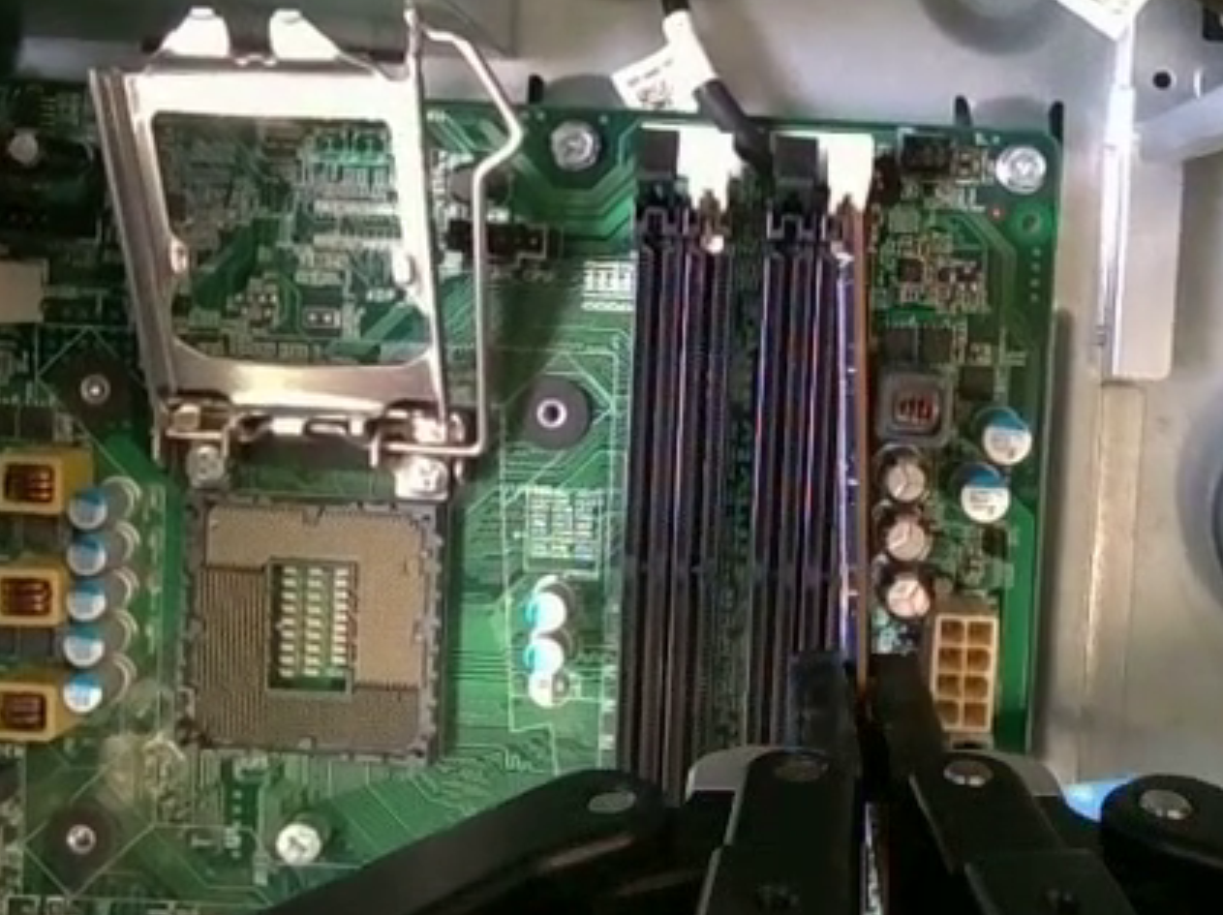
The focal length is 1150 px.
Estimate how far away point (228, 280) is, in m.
0.185
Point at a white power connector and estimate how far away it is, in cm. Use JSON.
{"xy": [965, 675], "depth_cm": 18.0}
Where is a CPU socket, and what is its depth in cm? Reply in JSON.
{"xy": [300, 625], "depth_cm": 18.8}
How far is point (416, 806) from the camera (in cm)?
19.0
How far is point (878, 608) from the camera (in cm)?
18.2
